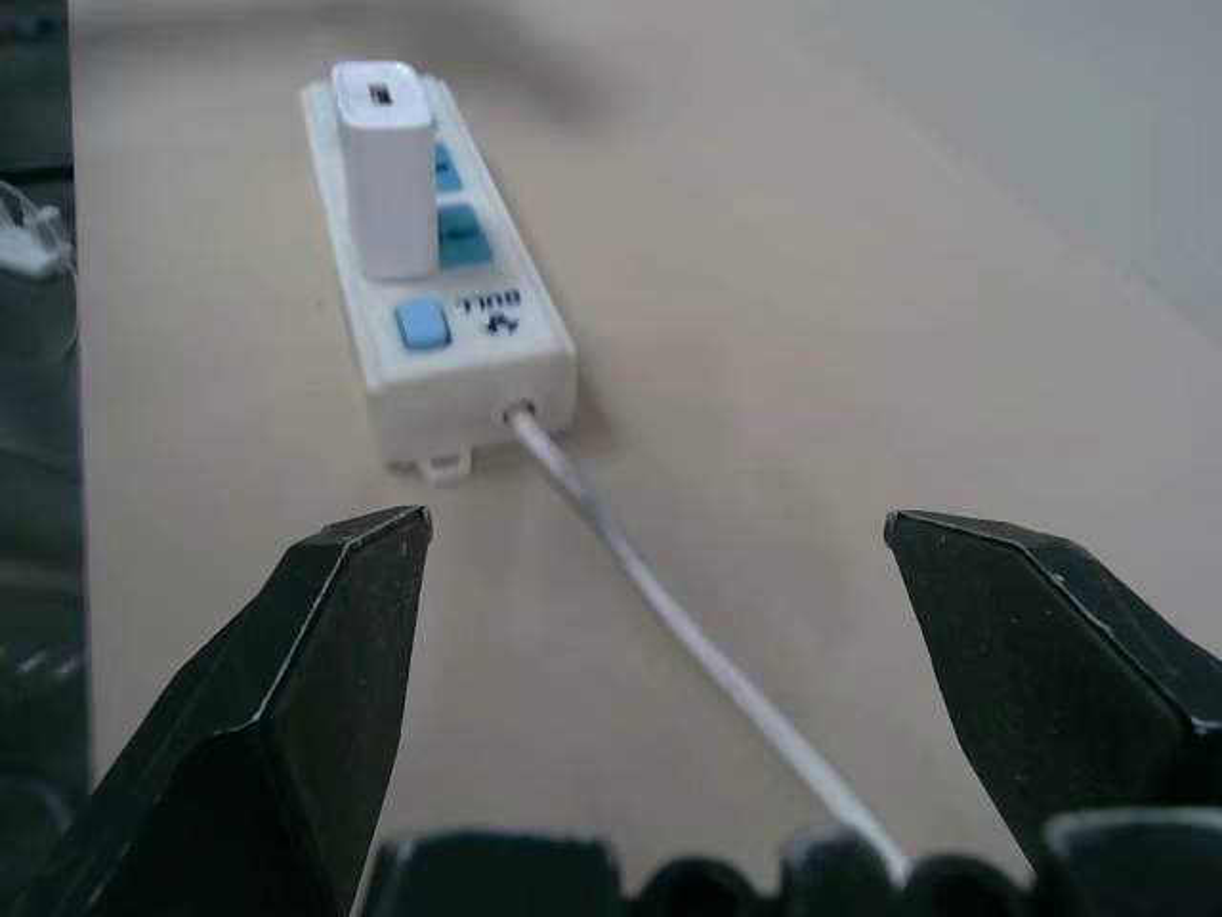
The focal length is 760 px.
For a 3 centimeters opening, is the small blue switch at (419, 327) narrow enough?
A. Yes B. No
A
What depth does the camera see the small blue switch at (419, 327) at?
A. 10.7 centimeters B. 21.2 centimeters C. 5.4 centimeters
B
